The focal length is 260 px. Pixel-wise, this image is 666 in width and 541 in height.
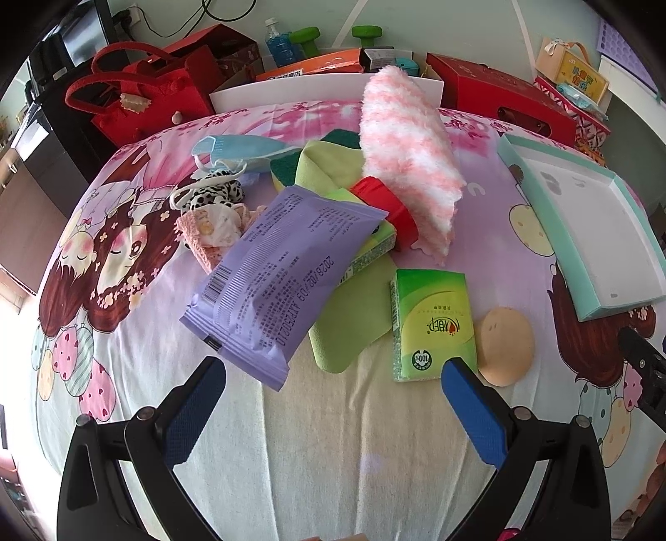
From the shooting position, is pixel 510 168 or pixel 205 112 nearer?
pixel 510 168

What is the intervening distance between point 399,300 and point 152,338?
18.3 centimetres

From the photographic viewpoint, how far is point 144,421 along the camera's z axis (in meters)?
0.056

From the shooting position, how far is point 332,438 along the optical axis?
5.03 inches

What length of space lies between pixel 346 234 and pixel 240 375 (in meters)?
0.107

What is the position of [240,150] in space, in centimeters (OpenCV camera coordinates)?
(-8.3, -12.3, 19.8)

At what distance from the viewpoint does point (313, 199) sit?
132 mm

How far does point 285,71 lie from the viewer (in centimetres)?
34.6

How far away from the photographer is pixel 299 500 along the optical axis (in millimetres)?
109

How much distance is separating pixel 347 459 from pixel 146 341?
0.558 ft

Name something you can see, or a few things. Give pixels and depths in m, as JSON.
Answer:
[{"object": "pink patterned cloth", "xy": [212, 229], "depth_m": 0.124}, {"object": "blue face mask", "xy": [233, 151], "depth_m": 0.194}, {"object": "purple wipes pack", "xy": [279, 274], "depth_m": 0.106}, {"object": "beige round sponge", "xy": [505, 347], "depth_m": 0.128}, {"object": "green tissue packet", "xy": [433, 325], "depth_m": 0.132}, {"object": "pink-and-white fluffy duster", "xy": [408, 158], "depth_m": 0.145}]

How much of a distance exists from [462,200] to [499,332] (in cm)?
13.2

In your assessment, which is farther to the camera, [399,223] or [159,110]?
[159,110]

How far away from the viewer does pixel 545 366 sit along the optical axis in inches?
5.13

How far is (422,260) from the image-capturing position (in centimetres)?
17.7

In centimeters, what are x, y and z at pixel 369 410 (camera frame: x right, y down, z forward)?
(2.1, 7.1, 13.4)

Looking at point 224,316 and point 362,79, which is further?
point 362,79

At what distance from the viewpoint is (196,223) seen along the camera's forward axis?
0.398 feet
